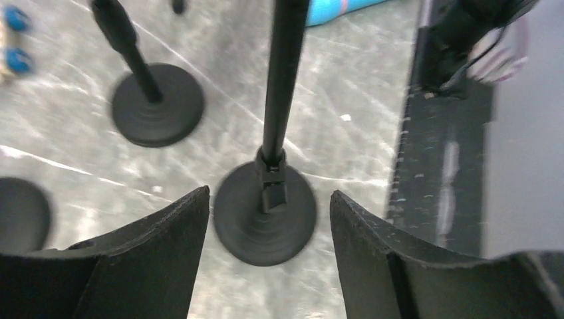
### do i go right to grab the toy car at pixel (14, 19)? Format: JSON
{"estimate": false}

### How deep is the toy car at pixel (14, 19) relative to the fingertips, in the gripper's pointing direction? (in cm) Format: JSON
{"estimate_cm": 27.2}

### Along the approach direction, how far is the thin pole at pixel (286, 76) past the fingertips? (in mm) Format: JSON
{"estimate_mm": 12}

